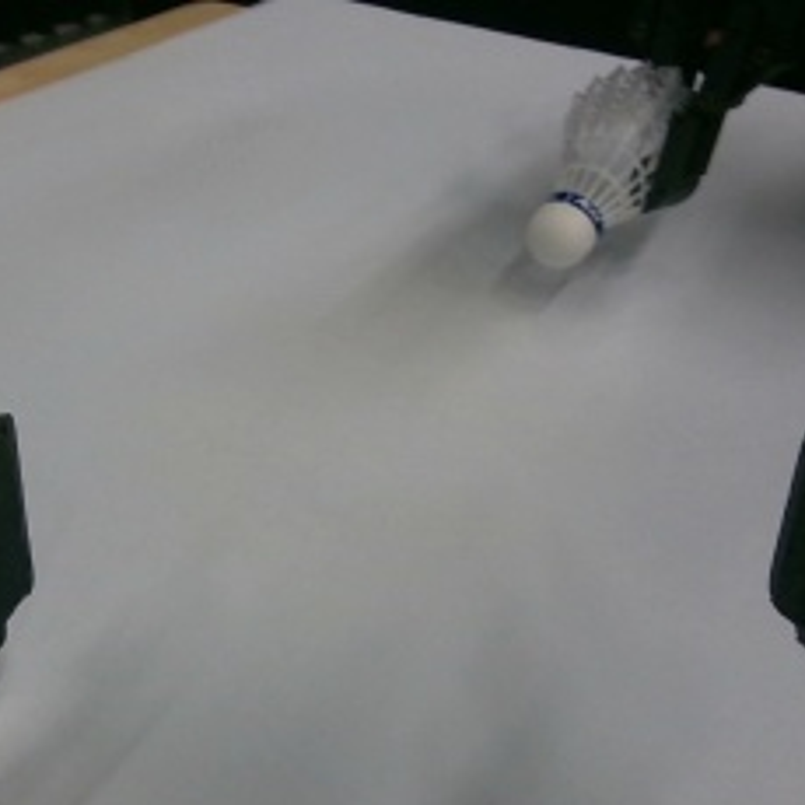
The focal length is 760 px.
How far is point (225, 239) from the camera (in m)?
0.351
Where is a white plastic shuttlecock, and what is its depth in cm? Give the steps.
Location: (624, 106)
Endpoints: (562, 268), (642, 66)
Size in the image = √((642 − 562)² + (268 − 66)²) = 217 px
Physical size ≈ 8.6 cm
Depth = focal length × physical size ÷ size in the image = 760 × 8.6 ÷ 217 = 30.1 cm
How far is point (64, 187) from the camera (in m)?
0.382
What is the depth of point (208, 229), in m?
0.357
